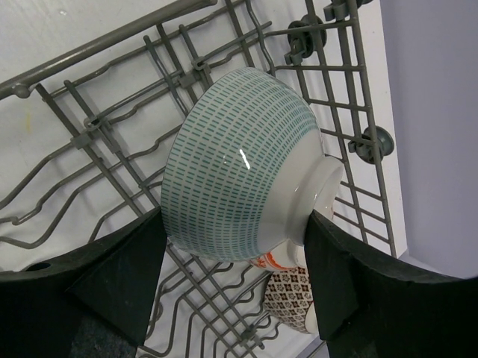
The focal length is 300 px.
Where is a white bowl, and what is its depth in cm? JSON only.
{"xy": [248, 171], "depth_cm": 12.2}
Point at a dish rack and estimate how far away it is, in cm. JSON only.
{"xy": [237, 332], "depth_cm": 34.4}
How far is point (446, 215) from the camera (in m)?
0.402
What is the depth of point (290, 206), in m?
0.130
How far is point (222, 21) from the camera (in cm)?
22.0
